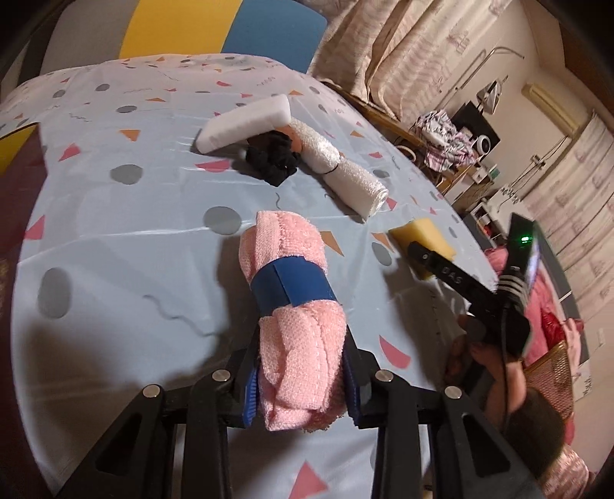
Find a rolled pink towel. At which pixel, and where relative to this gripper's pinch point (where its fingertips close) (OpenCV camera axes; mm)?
(292, 307), offset (-4, -18, -32)

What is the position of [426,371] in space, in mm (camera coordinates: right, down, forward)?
(111, 91, 174)

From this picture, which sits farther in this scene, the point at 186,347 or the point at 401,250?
the point at 401,250

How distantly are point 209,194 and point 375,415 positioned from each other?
18.8cm

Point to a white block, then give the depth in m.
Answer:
[246,121], 0.183 m

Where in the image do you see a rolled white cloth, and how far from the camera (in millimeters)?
(342,169), 261 millimeters

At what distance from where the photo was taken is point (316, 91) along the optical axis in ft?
1.510

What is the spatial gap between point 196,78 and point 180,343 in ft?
1.768

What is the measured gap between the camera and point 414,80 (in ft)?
2.994

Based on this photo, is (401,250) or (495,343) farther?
(401,250)

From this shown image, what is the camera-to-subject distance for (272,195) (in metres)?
0.216

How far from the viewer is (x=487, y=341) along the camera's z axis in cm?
14.6

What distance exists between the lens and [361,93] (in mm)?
847

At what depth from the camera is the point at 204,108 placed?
0.870 feet

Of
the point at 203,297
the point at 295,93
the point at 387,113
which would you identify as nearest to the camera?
the point at 203,297

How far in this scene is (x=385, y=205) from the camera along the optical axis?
31.2 centimetres

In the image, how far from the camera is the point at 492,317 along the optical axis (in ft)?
0.468

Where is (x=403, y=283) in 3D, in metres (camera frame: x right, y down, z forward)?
(0.107, 0.016, 0.231)

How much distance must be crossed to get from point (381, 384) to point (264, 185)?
20.2 centimetres

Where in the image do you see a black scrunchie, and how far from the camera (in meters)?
[273, 156], 0.208 meters

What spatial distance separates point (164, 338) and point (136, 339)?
16 mm
